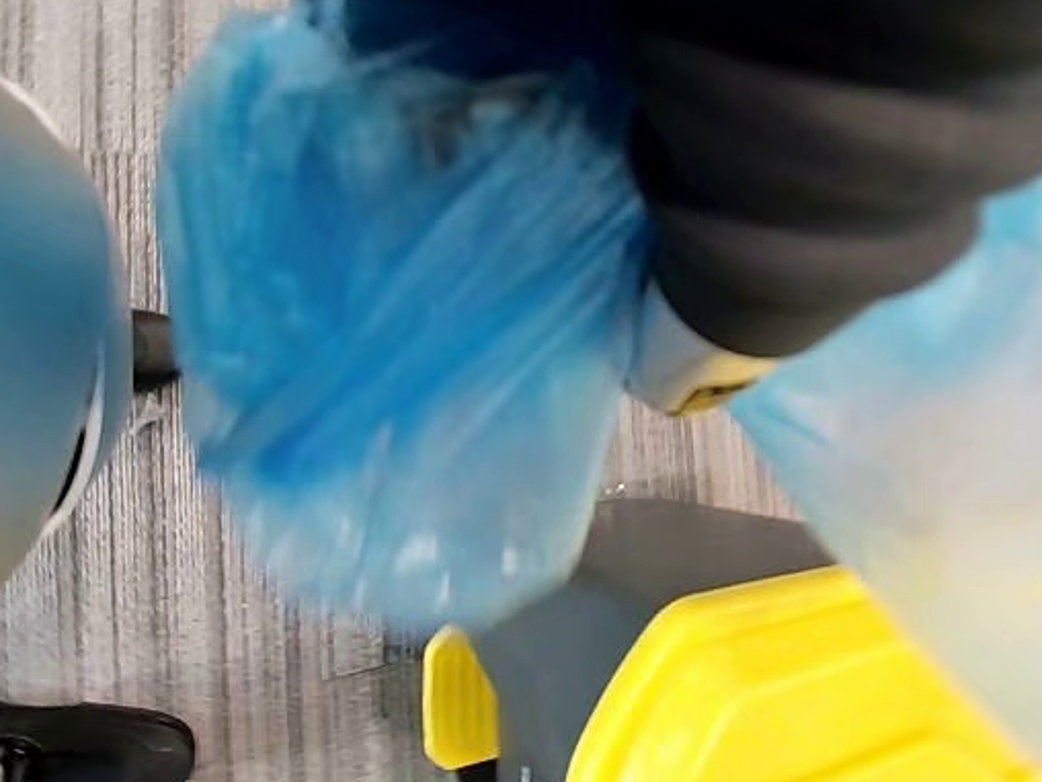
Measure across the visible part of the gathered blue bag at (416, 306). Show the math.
Real size ≈ 7.9 cm
Endpoints: (177, 331), (638, 284)
Size in the image = √((638 − 177)² + (331 − 284)²) = 463 px
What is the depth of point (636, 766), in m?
0.219
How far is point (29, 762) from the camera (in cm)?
45.9
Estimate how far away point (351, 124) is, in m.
0.086
